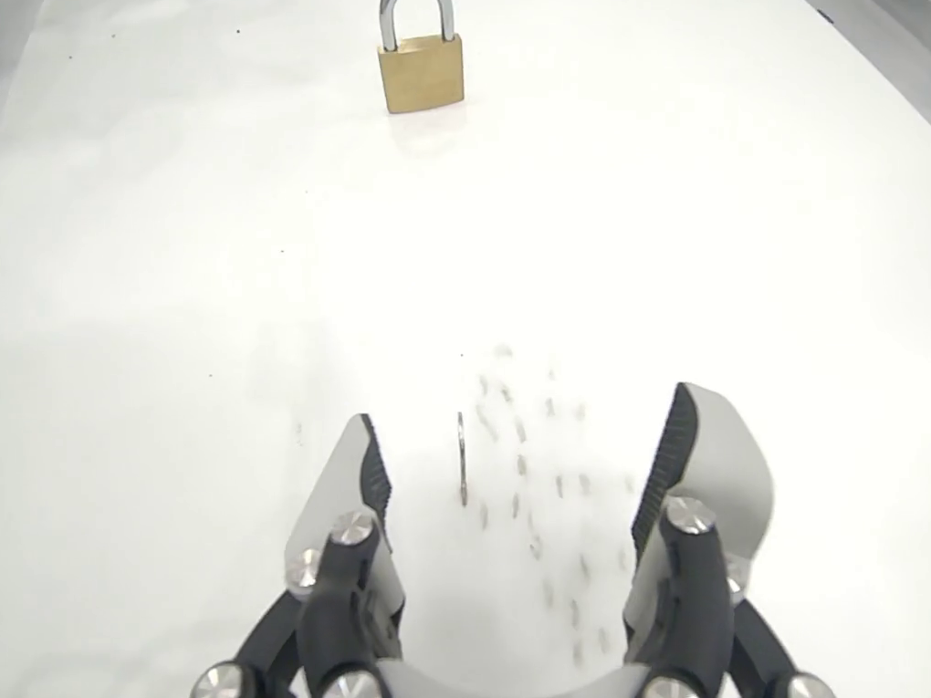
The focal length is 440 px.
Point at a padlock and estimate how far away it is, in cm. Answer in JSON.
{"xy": [422, 73], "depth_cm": 23.1}
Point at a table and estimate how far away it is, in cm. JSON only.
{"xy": [134, 226], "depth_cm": 21.0}
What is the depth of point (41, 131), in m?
0.238
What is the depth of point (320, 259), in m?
0.204
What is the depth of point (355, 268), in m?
0.203
